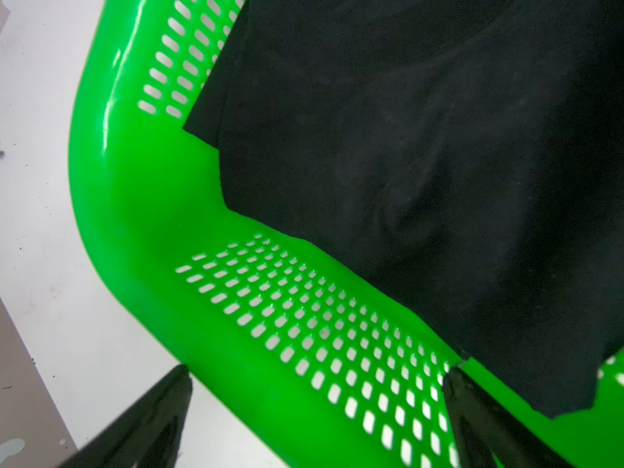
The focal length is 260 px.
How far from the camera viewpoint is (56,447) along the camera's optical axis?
308mm

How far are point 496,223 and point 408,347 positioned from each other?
0.074 m

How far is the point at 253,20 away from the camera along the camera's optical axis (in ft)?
0.433

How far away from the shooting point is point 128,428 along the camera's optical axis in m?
0.067

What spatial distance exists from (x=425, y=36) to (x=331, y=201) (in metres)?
0.081

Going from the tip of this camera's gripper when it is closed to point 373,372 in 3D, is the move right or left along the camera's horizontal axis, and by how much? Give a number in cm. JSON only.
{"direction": "right", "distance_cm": 2.4}

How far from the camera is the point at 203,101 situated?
0.457 feet

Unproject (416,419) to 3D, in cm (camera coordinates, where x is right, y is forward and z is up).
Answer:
(4.4, 11.0, -7.3)

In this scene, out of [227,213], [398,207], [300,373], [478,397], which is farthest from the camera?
[227,213]

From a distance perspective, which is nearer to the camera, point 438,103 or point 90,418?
point 438,103

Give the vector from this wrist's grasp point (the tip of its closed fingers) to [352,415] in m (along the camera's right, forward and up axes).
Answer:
(0.012, 0.003, -0.015)

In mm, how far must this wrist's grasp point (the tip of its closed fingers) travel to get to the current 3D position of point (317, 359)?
14

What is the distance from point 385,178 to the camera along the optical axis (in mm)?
127

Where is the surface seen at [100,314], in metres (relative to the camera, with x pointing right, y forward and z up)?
(-0.199, 0.255, -0.071)

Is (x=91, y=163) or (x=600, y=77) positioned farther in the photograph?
(x=91, y=163)

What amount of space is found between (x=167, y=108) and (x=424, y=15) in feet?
0.417

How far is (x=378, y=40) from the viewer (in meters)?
0.120

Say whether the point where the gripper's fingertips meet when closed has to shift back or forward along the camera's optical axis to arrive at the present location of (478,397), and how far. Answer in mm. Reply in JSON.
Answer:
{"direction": "back", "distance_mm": 19}

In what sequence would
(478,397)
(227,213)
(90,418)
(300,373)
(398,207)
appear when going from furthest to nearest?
(90,418), (227,213), (398,207), (300,373), (478,397)

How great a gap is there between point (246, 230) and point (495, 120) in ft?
0.431

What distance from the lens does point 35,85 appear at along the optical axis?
28.1cm

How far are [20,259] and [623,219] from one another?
471mm

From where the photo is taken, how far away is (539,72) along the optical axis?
10.1 centimetres

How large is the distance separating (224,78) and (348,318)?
13.4 cm

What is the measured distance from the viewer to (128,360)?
0.243m

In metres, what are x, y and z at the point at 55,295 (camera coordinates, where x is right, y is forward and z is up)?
(-0.260, 0.275, -0.059)

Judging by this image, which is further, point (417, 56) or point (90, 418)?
point (90, 418)
